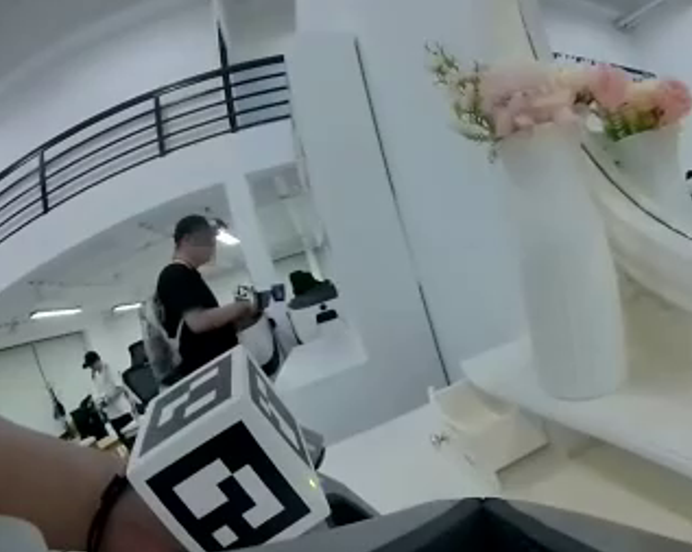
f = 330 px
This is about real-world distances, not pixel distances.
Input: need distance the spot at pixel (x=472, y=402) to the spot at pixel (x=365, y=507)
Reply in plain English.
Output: The distance is about 25.7 centimetres.
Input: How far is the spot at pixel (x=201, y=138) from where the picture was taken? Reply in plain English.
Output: That's 351.7 centimetres.
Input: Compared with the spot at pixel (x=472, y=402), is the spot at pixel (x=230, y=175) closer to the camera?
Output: Nope.
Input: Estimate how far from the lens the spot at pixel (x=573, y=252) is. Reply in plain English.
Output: Close to 21.7 centimetres.
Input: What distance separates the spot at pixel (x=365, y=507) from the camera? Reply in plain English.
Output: About 21.9 centimetres from the camera.
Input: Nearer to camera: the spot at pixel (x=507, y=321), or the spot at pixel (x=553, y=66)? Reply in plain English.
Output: the spot at pixel (x=553, y=66)
